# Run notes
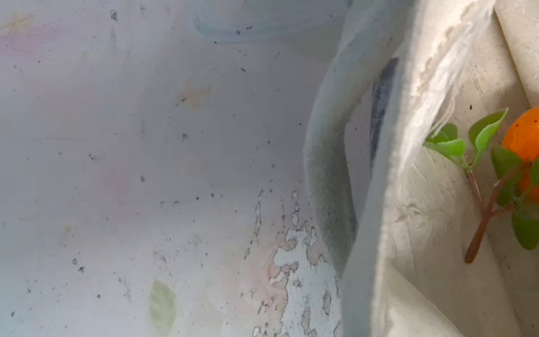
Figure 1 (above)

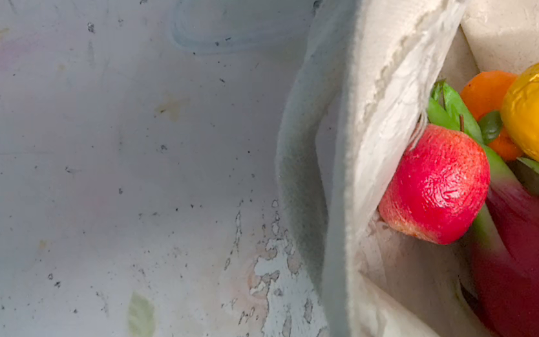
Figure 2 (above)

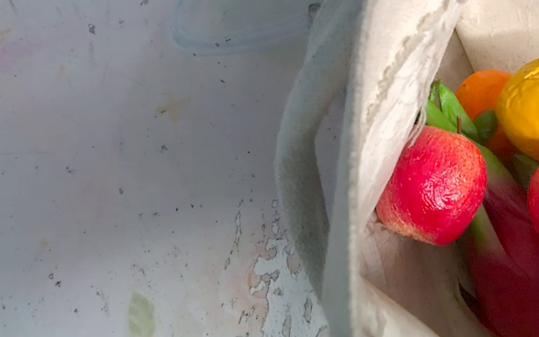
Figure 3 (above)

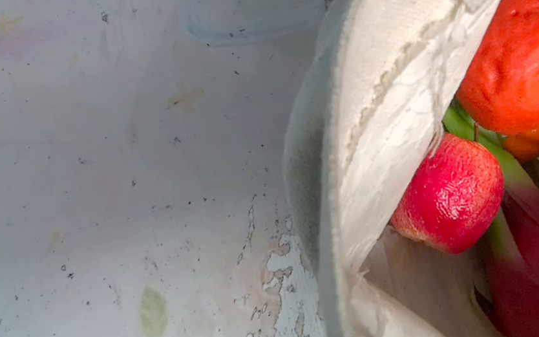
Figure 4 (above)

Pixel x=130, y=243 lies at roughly 321 mm from the camera.
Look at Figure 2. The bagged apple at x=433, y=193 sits 173 mm from the camera.
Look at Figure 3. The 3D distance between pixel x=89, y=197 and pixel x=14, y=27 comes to 135 mm.
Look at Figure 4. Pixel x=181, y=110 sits 336 mm from the camera.
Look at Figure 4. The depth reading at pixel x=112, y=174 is 332 mm.
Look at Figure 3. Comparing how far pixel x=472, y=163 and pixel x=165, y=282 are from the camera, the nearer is pixel x=472, y=163.
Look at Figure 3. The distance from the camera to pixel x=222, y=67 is 343 mm.
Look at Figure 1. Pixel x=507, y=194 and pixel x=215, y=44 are 233 mm apart.
